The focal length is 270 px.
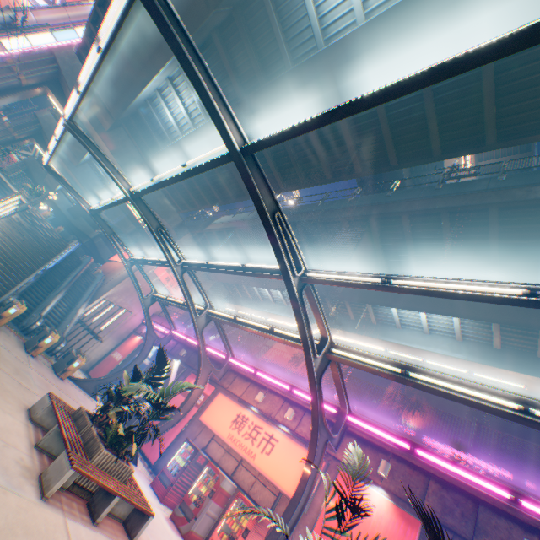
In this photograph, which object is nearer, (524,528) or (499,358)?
(524,528)

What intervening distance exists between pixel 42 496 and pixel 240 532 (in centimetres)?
628

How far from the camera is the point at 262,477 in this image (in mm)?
10344

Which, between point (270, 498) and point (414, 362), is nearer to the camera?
point (270, 498)

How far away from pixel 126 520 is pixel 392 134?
52.6 feet

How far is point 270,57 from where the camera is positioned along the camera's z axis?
42.3 feet

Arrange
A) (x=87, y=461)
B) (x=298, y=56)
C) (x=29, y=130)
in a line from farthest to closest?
(x=29, y=130)
(x=298, y=56)
(x=87, y=461)

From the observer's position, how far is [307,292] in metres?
8.04

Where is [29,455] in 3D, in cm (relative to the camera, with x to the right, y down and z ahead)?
(-518, 398, 580)

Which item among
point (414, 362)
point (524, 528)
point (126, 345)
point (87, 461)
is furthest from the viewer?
point (126, 345)

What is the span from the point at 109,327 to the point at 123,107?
1778 centimetres

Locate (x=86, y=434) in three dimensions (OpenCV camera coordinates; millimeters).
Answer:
(-4721, 4243, 6945)

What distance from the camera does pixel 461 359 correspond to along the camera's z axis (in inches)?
611

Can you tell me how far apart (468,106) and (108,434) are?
15668mm

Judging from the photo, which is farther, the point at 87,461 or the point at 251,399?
the point at 251,399

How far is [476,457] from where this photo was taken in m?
8.27

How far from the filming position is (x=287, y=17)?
11.3m

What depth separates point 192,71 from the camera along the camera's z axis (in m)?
5.05

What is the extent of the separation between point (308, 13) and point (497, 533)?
1774cm

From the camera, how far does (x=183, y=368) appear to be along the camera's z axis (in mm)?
17453

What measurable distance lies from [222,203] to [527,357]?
21.8 m

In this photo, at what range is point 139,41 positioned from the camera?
14930 mm

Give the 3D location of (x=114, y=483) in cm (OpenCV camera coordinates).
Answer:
(-351, 483, 609)
